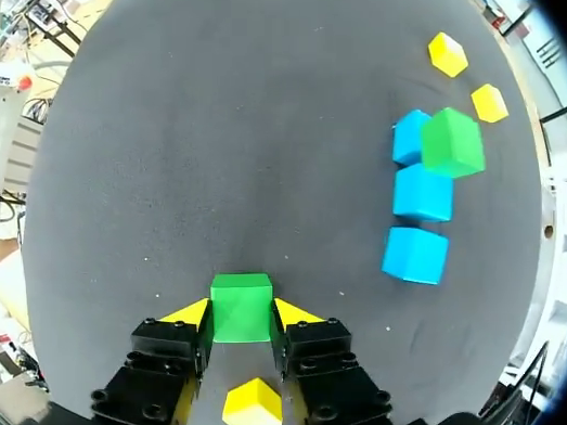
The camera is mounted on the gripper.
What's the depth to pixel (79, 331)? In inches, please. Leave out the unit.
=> 4.8
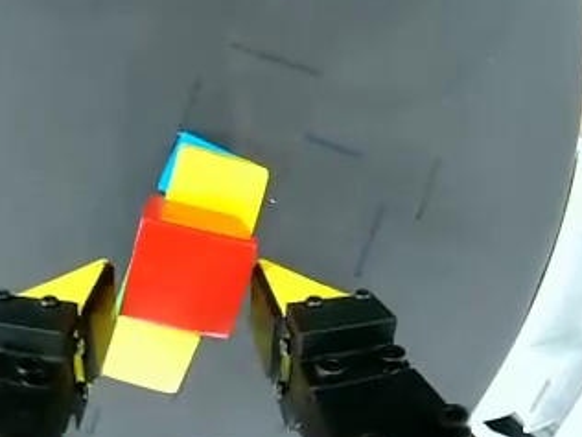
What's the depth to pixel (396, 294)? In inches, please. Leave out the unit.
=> 10.2
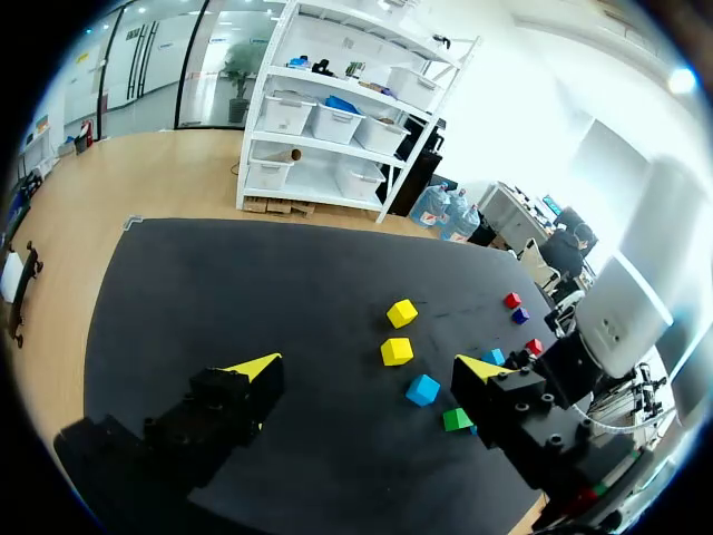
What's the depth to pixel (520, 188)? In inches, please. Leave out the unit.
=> 94.9
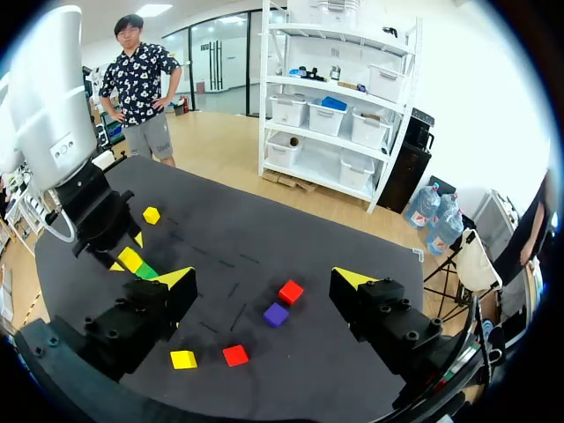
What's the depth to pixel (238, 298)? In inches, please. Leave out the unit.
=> 11.9
